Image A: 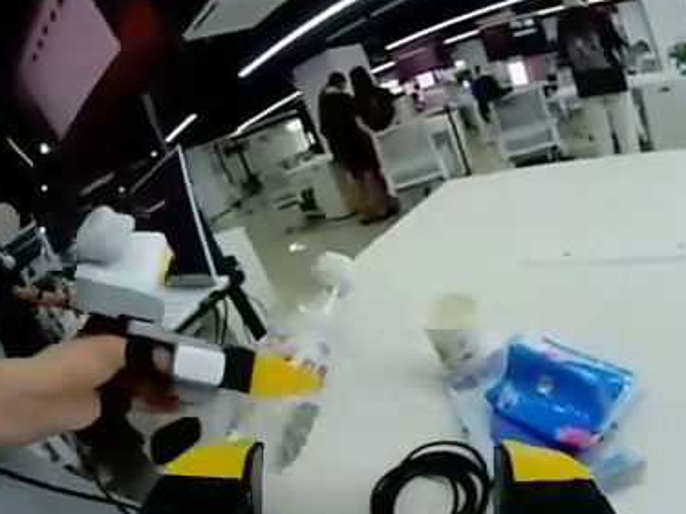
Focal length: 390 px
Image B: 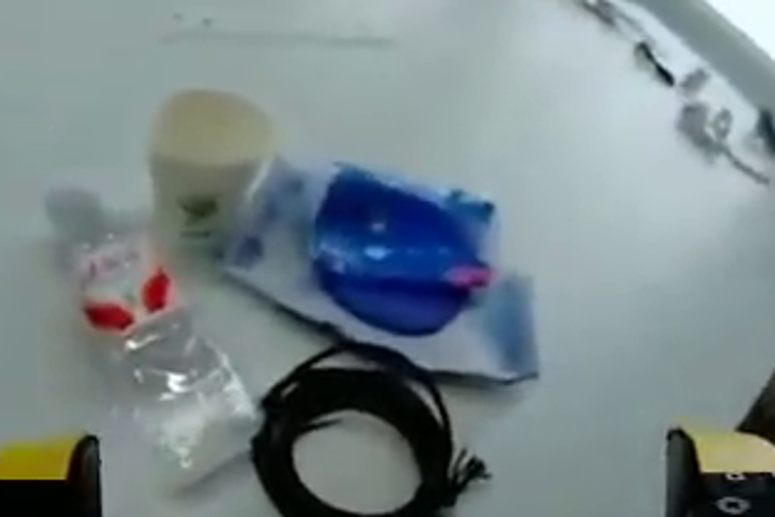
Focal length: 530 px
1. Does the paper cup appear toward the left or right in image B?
left
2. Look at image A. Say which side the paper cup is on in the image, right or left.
right
